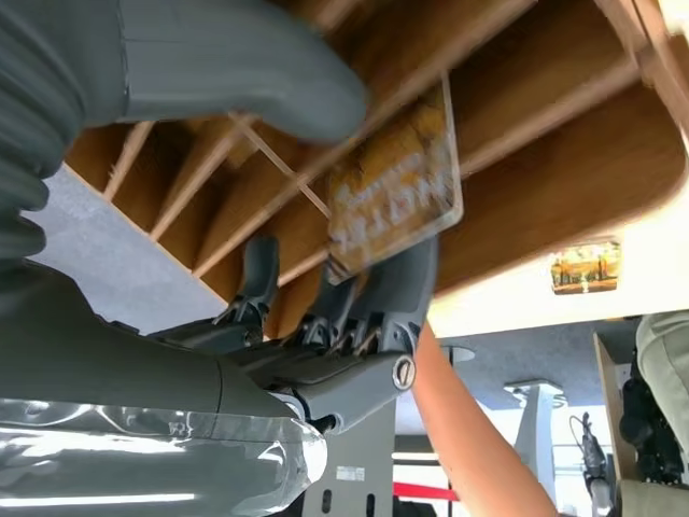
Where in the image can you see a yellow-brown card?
(393,178)

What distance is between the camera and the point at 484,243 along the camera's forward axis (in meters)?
0.18

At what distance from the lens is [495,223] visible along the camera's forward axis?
17.7 cm

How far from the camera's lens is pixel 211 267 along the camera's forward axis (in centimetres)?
24.2

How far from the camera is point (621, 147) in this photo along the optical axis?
145mm

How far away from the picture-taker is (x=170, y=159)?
265 mm

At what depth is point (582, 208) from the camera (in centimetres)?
14.8

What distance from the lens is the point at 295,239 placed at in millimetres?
234

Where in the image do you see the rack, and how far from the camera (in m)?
(564,162), 0.162 m

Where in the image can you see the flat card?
(586, 266)

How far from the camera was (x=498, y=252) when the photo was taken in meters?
0.17
